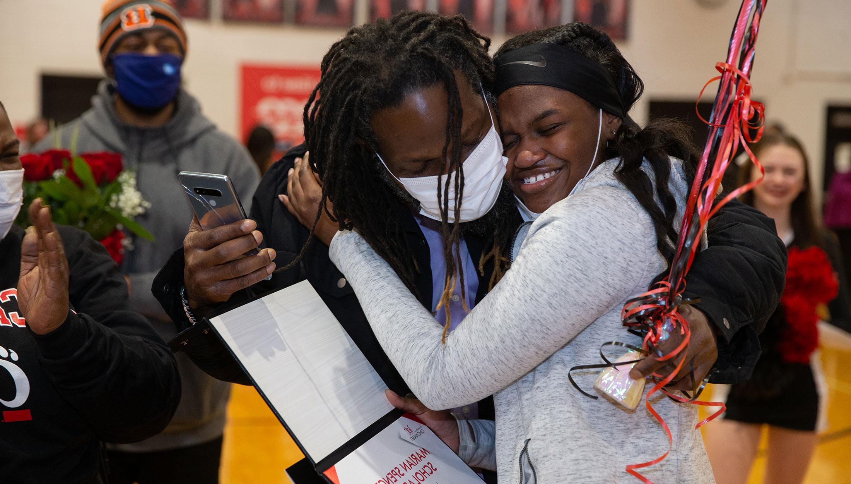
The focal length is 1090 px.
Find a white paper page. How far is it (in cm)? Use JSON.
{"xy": [305, 367], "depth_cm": 128.3}
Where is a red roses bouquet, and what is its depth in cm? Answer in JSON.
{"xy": [86, 194], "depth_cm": 180.6}
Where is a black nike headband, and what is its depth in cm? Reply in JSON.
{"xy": [558, 73], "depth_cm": 131.4}
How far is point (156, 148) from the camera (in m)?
2.059
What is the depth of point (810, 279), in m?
2.293
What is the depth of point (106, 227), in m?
1.839
